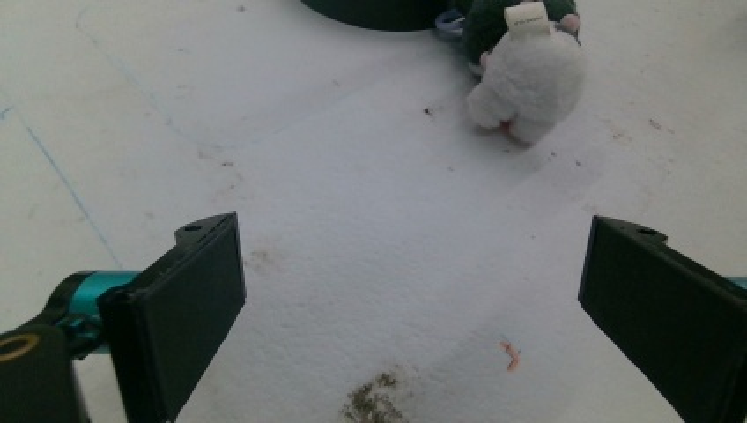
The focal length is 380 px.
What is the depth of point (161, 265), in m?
0.070
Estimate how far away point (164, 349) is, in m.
0.064
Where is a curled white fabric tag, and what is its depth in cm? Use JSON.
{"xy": [527, 22], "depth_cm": 17.7}
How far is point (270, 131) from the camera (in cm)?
20.3
